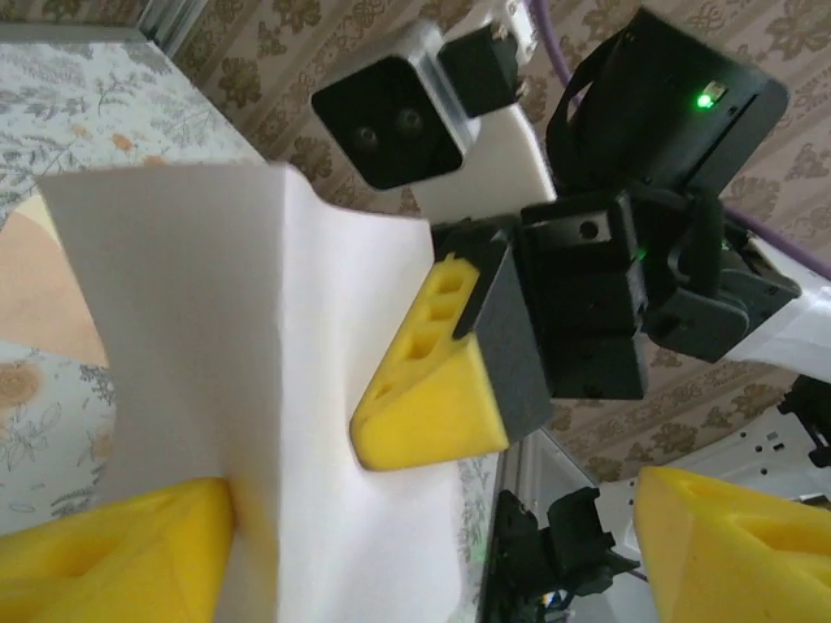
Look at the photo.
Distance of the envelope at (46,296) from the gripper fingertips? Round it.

Something like 39 cm.

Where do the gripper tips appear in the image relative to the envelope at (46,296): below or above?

The gripper tips appear below the envelope at (46,296) in the image.

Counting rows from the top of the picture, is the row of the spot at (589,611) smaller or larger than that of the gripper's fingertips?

The row number is larger for the spot at (589,611).

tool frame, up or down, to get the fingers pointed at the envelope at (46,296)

The gripper should go down.

